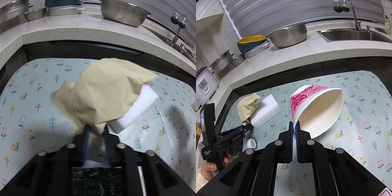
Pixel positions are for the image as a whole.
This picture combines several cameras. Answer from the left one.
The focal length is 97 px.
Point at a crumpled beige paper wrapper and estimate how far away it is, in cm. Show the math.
Position in the image: (103, 93)
Edges: (85, 68), (125, 113)
Apparent span = √((125 - 85)² + (113 - 68)²) = 60 px
Actual span ≈ 6.5 cm
Depth = focal length · actual span / apparent span = 97 · 6.5 / 60 = 10.5 cm
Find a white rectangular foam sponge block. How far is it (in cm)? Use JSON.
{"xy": [139, 110], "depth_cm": 12.8}
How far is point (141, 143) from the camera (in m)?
0.130
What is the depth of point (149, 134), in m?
0.139
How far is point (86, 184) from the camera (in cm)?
7.3
